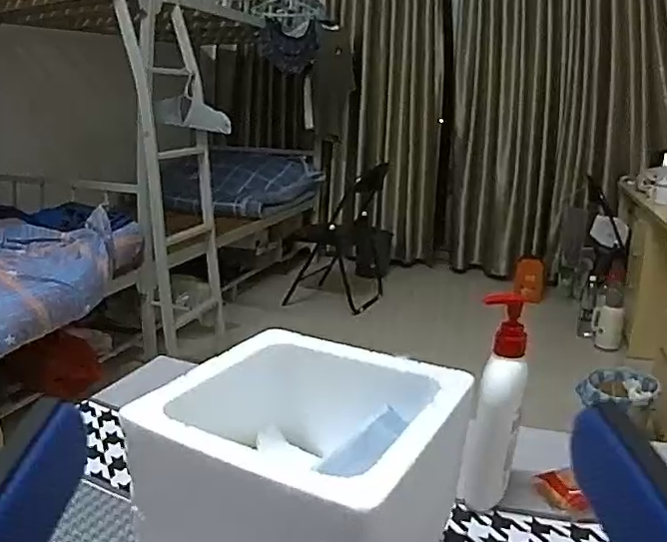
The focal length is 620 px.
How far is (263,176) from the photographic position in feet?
12.198

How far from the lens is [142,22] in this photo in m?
2.038

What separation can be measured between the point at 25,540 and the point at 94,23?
3.080m

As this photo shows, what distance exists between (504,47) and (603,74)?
2.170ft

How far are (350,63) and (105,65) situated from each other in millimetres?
1590

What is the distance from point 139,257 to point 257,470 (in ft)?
6.734

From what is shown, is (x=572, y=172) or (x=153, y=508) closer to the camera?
(x=153, y=508)

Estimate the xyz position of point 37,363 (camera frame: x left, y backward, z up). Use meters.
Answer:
(1.002, -1.897, -0.328)

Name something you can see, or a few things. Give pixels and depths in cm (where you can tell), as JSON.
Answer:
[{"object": "box", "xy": [298, 500], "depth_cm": 29.7}, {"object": "orange packet", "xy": [562, 487]}, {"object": "packs", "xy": [362, 440], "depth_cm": 41.6}]

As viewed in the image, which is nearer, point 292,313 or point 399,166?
point 292,313

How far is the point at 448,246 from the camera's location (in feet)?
13.527

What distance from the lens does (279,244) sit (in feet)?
12.280

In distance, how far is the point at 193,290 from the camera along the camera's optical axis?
256.3 centimetres

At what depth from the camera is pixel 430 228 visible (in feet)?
13.437

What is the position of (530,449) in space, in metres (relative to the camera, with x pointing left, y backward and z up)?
(-0.211, -0.617, -0.194)

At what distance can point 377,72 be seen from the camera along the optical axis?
12.833 feet

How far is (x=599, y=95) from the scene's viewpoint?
3.500 m

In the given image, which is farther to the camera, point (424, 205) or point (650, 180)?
point (424, 205)
